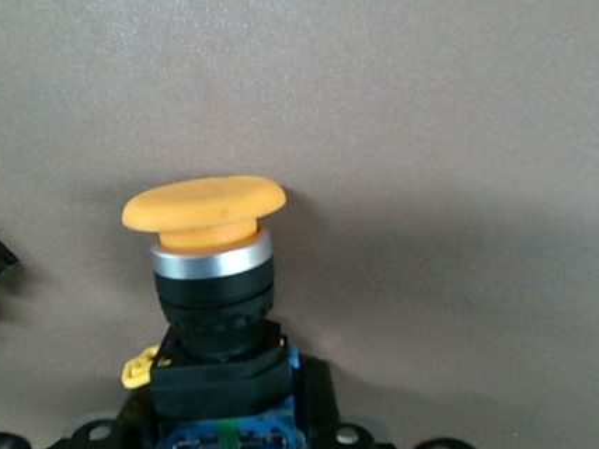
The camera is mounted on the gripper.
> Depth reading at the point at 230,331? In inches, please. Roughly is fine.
5 in
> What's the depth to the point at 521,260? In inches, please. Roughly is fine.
6 in
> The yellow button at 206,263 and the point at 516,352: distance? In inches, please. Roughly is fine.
4 in
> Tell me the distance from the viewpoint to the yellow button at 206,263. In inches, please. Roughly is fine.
5 in
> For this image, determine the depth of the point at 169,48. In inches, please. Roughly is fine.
6 in
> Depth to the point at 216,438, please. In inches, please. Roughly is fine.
5 in
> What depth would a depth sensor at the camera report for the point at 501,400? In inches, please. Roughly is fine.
6 in
